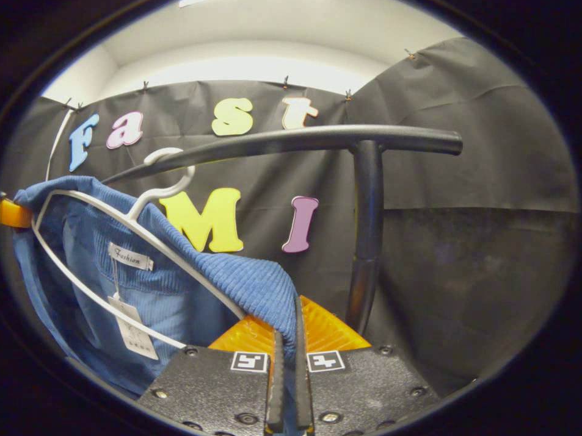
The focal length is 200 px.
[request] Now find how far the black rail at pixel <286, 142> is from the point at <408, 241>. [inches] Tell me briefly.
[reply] Estimated: 26.4 inches.
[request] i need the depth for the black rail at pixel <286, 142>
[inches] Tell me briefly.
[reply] It's roughly 5.6 inches from the lens.
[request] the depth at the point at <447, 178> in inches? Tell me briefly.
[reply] The camera is 17.5 inches from the point at <447, 178>.
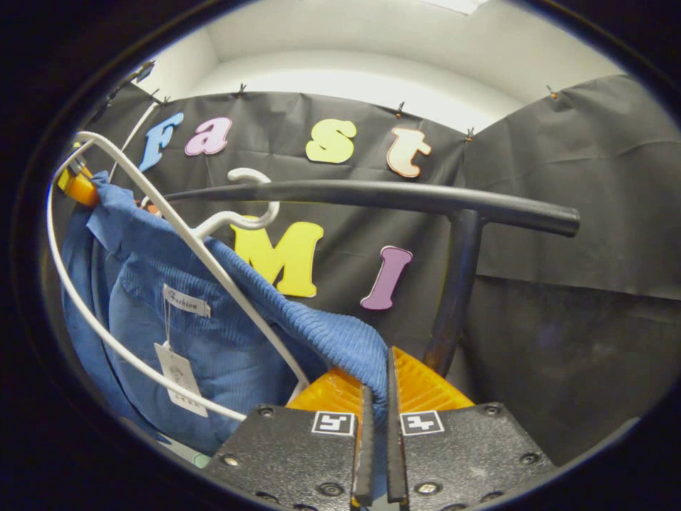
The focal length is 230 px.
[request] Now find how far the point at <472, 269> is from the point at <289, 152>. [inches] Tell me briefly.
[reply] Estimated: 35.1 inches.
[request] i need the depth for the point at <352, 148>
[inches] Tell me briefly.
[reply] It's roughly 33.0 inches from the lens.
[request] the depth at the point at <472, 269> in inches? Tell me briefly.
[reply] The camera is 4.4 inches from the point at <472, 269>.
